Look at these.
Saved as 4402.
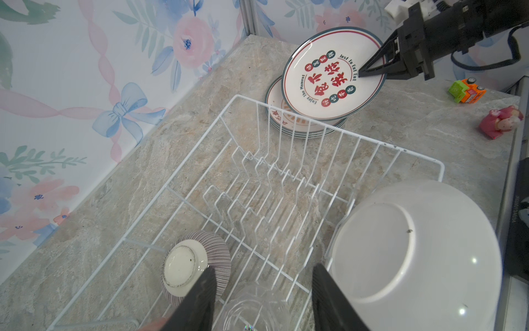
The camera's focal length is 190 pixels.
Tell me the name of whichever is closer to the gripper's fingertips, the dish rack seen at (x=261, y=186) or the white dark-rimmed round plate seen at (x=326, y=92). dish rack
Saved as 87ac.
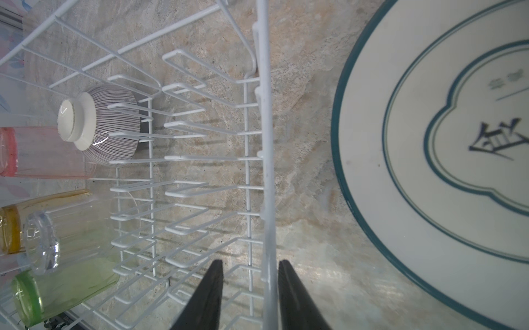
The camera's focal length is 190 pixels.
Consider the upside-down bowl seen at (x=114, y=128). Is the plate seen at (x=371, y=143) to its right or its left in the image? right
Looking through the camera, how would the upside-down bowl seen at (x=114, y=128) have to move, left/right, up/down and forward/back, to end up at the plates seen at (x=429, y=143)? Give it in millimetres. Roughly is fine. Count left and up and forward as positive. [-287, -29, -112]
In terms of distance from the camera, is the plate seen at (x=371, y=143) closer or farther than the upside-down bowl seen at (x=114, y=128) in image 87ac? closer
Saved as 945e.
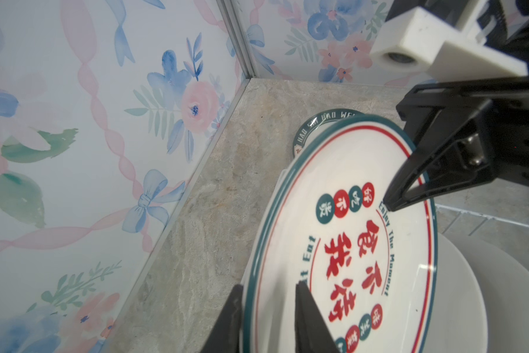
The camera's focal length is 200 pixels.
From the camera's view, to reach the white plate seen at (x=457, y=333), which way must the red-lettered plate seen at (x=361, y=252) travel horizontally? right
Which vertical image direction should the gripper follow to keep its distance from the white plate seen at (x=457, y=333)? up
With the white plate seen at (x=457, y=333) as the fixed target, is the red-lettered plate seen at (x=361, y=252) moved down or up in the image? down
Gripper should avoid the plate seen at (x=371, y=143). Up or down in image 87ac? down
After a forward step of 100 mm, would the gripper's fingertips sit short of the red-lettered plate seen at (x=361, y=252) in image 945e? no
